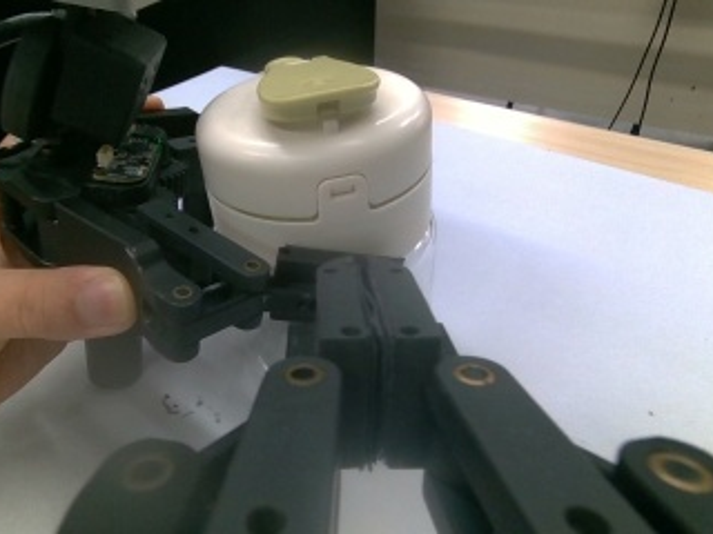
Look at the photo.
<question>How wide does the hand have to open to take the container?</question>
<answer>0.071 metres</answer>
